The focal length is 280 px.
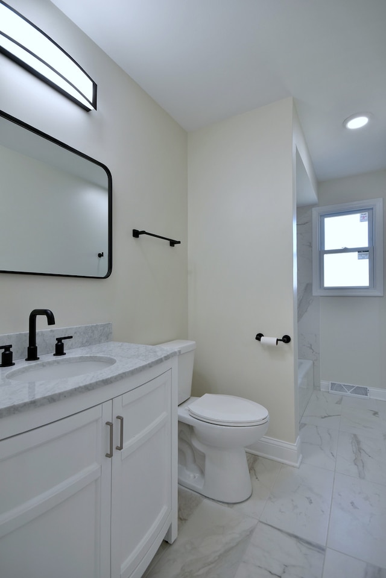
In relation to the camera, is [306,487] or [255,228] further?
[255,228]

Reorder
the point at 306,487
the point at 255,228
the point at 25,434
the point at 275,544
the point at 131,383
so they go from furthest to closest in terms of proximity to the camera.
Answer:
the point at 255,228 > the point at 306,487 > the point at 275,544 > the point at 131,383 > the point at 25,434

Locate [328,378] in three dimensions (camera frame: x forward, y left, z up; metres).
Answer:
(3.24, -1.58, -1.04)

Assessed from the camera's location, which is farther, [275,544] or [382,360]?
[382,360]

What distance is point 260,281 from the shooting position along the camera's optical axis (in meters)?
2.02

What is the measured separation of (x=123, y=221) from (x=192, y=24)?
105 cm

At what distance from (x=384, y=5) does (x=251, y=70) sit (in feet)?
2.19

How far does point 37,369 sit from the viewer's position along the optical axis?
105 cm

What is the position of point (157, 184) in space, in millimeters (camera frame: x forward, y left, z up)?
(1955, 252, 733)

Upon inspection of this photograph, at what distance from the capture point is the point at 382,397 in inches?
116

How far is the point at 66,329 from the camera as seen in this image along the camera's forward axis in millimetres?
1284

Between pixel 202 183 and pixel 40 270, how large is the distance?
1.53 metres

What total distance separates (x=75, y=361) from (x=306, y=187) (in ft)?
8.68

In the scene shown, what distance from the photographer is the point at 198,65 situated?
1.67 m

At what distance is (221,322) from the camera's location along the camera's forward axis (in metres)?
2.19

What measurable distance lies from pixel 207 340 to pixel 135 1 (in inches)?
79.8

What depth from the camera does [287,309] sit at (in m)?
1.91

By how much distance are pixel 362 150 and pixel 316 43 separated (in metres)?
1.45

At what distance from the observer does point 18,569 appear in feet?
2.07

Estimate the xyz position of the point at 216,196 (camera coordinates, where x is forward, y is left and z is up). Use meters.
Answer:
(2.21, -0.18, 0.73)

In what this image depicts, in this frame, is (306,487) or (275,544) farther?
(306,487)

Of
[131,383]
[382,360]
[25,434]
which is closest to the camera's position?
[25,434]

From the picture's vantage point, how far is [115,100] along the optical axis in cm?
162
